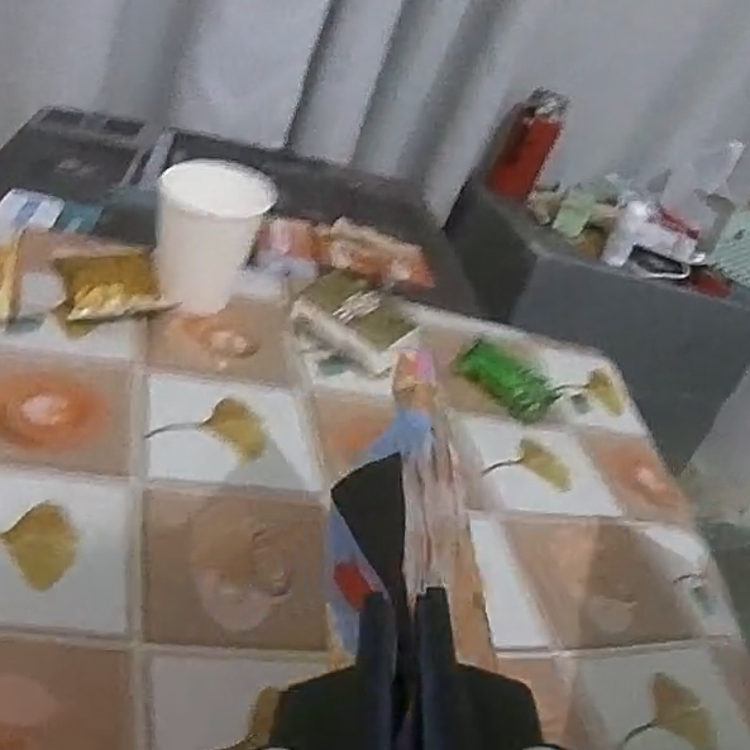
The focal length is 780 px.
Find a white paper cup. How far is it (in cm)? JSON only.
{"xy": [208, 230], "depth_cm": 46.1}
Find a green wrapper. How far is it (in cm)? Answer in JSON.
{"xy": [505, 377], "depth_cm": 54.7}
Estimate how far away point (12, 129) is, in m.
1.011
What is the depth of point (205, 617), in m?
0.323
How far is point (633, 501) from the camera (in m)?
0.507
